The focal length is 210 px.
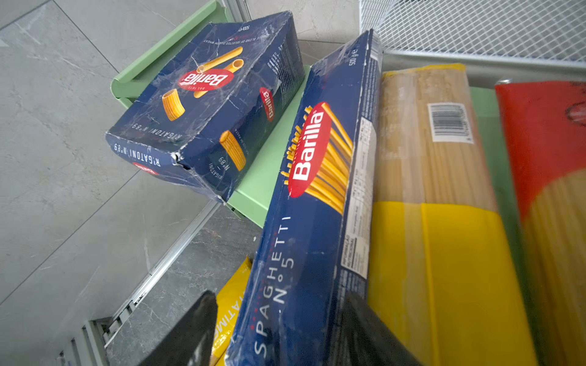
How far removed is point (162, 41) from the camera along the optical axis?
0.27 meters

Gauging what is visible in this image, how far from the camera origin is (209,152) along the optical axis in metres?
0.17

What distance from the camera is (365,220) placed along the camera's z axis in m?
0.12

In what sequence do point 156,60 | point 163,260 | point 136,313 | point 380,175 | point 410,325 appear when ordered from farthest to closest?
1. point 163,260
2. point 136,313
3. point 156,60
4. point 380,175
5. point 410,325

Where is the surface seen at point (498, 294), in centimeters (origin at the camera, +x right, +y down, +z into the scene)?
(10.5, 5.0, 9.9)

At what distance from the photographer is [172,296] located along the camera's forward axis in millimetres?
468

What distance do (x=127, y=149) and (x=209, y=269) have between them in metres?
0.35

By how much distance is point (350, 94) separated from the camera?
16.4cm

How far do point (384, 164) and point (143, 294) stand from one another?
0.60 meters

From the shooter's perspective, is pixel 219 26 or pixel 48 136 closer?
pixel 219 26

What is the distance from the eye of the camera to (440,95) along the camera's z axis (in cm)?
16.7

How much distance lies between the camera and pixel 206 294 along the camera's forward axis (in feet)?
0.29

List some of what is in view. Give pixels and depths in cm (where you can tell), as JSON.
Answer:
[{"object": "blue Barilla spaghetti box", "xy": [310, 177], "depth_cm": 13.9}, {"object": "red-ended bag", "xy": [551, 159]}, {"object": "yellow-ended bag", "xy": [437, 189], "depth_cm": 12.9}]

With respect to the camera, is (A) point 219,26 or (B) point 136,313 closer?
(A) point 219,26

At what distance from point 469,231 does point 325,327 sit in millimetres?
94

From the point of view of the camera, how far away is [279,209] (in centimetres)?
14.3

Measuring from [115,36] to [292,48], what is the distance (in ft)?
1.09

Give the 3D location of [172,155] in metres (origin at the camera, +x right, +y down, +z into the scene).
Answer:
(-0.083, -0.020, 0.157)
